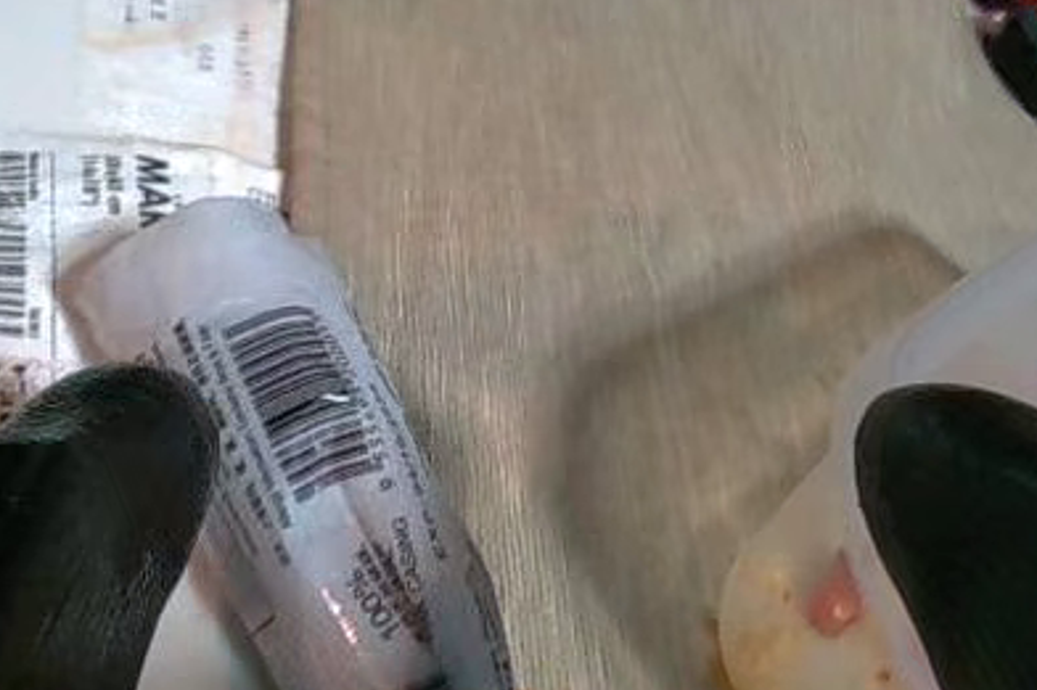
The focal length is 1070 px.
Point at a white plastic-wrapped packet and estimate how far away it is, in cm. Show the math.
Pixel: (355, 582)
Edge pixels: (278, 687), (482, 564)
Apparent span = sqrt((482 - 278)^2 + (687 - 564)^2) = 238 px
True span ≈ 3.2 cm
Depth = focal length * true span / apparent span = 1070 * 3.2 / 238 = 14.4 cm
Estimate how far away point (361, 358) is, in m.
0.157
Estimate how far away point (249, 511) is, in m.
0.144
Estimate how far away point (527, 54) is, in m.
0.274
